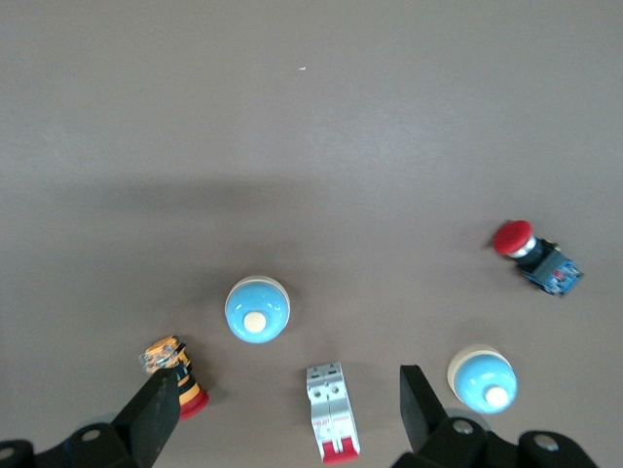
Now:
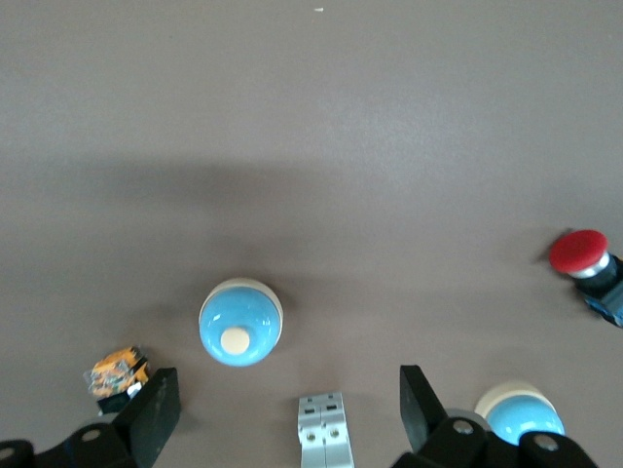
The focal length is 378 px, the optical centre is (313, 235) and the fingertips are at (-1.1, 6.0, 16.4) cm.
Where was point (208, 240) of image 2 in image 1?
[228, 247]
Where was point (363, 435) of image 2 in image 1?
[360, 395]
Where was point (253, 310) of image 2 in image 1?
[267, 298]
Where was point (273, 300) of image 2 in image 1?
[281, 291]
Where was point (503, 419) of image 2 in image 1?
[468, 372]
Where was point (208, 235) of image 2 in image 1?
[228, 243]
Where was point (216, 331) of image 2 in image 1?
[239, 318]
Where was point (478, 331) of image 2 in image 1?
[444, 305]
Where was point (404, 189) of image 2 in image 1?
[377, 198]
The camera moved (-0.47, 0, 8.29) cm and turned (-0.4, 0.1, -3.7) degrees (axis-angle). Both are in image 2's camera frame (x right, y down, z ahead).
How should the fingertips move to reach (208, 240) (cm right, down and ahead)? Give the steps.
In image 1: (228, 247)
Lens distortion: small
With the camera's turn undone = (228, 247) rotated by (0.4, -0.1, 3.7) degrees = (227, 239)
Disparity in x = 227 - 208 = 19 px
Pixels from centre = 227 - 313 = -86 px
Depth = (focal length · move right - pixels from centre · move ahead) / disparity = (378 · (-0.47) - (-86) · 8.29) / 19 = (-177.66 - (-712.94)) / 19 = 535.28 / 19 = 28.2 cm
Right of the camera = (x - centre x) · depth / focal length = (208 - 313) · 28.2 / 378 = -7.8 cm
Down from the camera = (y - centre y) · depth / focal length = (240 - 235) · 28.2 / 378 = 0.4 cm
Offset = (right, down, depth) - fingertips = (-7.8, 0.4, 28.2) - (-1.1, 6.0, 16.4) = (-6.7, -5.6, 11.8) cm
Between the fingers? no
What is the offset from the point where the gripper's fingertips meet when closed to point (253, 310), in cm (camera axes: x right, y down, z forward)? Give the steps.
In image 1: (267, 298)
Lens distortion: small
With the camera's turn undone = (267, 298) rotated by (0.4, -0.1, 3.7) degrees = (263, 292)
Disparity in y = 292 - 310 = -18 px
Pixels from centre = 292 - 235 = 57 px
Depth = (focal length · move down - pixels from centre · move ahead) / disparity = (378 · 0 - 57 · 8.29) / (-18) = (0 - 472.53) / (-18) = -472.53 / (-18) = 26.3 cm
Right of the camera = (x - centre x) · depth / focal length = (253 - 313) · 26.3 / 378 = -4.2 cm
Down from the camera = (y - centre y) · depth / focal length = (310 - 235) · 26.3 / 378 = 5.2 cm
Offset = (right, down, depth) - fingertips = (-4.2, 5.2, 26.3) - (-1.1, 6.0, 16.4) = (-3.1, -0.8, 9.9) cm
Between the fingers? no
